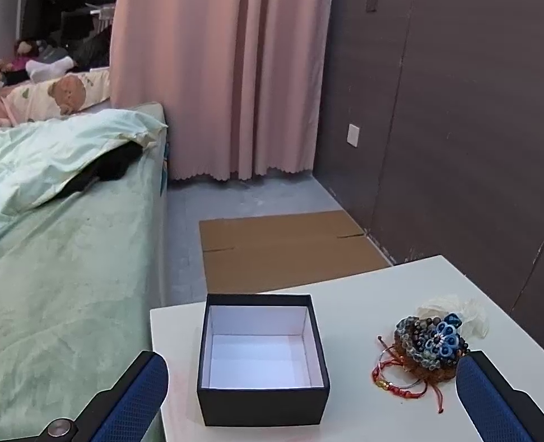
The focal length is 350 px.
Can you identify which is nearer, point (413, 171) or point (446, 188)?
point (446, 188)

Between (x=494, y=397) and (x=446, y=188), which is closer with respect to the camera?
(x=494, y=397)

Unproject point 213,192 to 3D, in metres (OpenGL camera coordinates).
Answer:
(-0.294, 0.141, -1.707)

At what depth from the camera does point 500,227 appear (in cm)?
72.2

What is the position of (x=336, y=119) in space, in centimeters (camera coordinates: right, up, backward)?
(30.3, 49.3, -159.4)

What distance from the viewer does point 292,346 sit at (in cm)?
33.7

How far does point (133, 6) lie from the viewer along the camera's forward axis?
124.9 cm

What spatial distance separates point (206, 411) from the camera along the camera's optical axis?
0.787 ft

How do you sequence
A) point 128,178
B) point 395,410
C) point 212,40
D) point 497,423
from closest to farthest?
point 497,423, point 395,410, point 128,178, point 212,40

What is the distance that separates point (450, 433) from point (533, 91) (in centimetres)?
73.9

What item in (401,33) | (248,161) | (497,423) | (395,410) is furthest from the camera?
(248,161)

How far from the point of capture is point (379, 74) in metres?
1.210

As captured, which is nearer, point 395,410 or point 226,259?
point 395,410

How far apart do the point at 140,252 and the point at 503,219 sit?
79.7cm

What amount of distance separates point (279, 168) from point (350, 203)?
48.0 centimetres

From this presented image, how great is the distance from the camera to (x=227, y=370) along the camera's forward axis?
30.7 centimetres

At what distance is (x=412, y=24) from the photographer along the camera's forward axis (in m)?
0.967

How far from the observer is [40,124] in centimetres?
98.7

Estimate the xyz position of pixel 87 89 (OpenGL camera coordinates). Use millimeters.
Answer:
(-918, 656, -1438)

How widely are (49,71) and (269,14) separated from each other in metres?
1.122

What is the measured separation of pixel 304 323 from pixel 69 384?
25.2cm

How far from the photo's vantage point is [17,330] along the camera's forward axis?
317mm

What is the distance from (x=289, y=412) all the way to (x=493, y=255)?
748 mm
